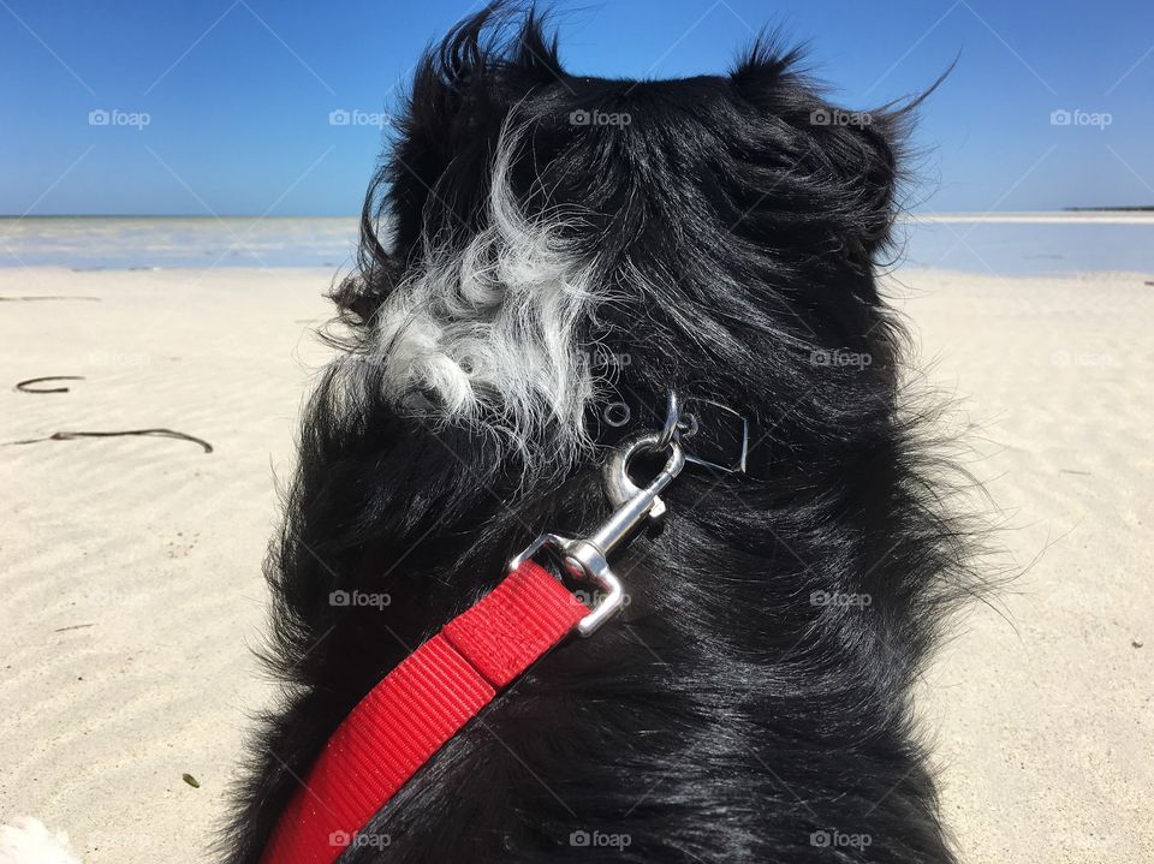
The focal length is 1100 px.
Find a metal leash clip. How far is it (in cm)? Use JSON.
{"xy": [622, 518], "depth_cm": 31.4}
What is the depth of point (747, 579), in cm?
33.6
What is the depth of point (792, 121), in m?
0.387
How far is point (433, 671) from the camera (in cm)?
30.2
